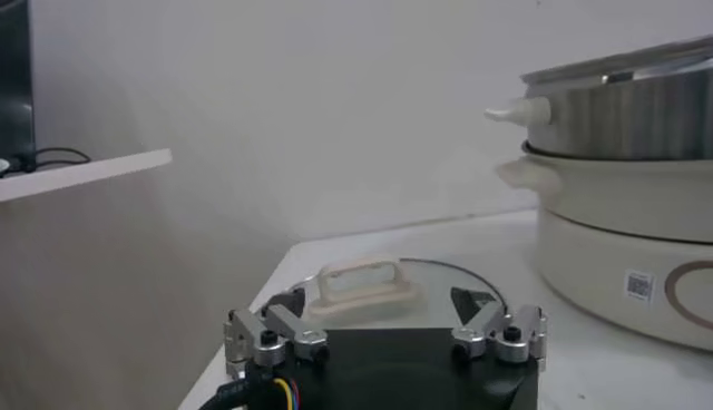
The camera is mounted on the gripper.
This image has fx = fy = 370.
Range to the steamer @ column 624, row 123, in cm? 25.5 centimeters
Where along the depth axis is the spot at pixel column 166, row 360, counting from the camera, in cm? 78.9 centimeters
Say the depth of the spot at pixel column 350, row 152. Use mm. 636 millimeters
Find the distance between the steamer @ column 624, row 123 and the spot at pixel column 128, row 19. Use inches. 28.0 inches
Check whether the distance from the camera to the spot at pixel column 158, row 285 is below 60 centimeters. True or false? False
